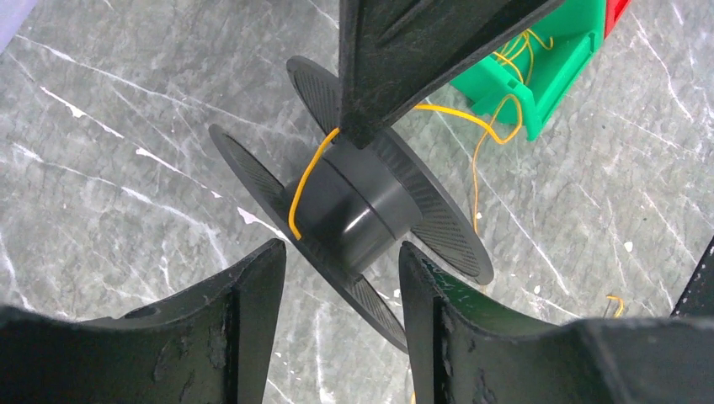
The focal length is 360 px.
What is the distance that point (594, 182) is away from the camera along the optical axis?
1.218 ft

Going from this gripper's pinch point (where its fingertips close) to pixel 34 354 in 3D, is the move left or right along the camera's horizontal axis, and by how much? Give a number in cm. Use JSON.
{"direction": "left", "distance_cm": 2.7}

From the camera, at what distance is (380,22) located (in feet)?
0.350

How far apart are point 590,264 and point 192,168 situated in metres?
0.411

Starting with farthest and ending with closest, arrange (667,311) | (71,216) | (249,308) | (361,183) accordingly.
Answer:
(667,311)
(71,216)
(361,183)
(249,308)

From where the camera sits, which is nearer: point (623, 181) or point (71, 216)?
point (71, 216)

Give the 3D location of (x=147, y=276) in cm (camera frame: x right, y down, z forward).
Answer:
(-20.0, 6.9, 34.7)

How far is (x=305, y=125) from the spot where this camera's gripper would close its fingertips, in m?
0.235

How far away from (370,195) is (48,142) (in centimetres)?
33.7

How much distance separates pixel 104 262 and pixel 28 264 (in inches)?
2.79

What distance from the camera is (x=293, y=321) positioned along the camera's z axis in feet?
1.154

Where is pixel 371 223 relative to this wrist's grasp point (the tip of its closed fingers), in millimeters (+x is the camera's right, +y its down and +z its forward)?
(15, -6, 70)

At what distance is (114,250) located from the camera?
346 millimetres

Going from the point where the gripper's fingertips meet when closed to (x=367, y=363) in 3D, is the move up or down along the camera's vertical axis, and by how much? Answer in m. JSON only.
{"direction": "down", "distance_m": 0.137}

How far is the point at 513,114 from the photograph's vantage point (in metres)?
0.338

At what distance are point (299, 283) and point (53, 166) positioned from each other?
0.263 m

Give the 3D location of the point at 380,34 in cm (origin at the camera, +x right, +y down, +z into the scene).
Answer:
(0.7, -5.1, 10.9)

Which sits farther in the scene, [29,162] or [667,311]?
[667,311]

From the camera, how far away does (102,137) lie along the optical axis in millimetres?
350

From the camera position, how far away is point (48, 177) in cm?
34.6

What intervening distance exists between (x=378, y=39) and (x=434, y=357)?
0.294 ft

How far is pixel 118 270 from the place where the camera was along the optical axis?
34.6 cm

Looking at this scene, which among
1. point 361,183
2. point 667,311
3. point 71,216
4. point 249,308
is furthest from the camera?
point 667,311

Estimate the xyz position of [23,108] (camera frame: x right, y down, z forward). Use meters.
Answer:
(-0.322, -0.093, 0.347)

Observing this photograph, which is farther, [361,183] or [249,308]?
[361,183]

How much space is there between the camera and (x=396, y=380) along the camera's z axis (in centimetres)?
35.4

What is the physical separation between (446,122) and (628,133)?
0.193 metres
